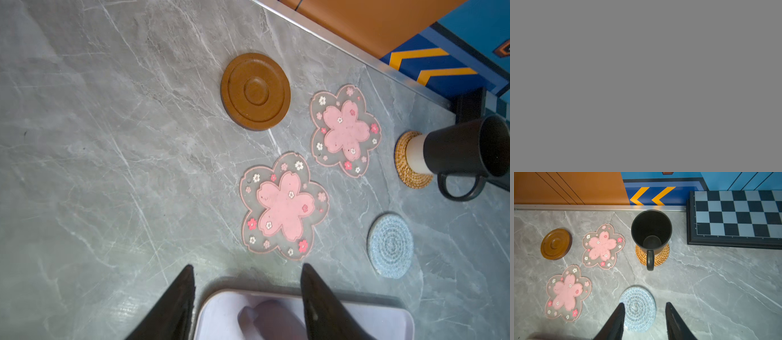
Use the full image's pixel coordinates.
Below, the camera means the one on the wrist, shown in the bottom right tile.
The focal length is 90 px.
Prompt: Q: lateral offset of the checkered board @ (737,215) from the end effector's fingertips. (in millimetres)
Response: 263 millimeters right

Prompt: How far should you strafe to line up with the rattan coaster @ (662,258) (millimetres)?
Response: 55 millimeters right

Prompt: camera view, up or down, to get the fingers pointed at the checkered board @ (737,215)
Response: Up

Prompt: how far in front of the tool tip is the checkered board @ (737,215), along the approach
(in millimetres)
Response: Approximately 215 millimeters

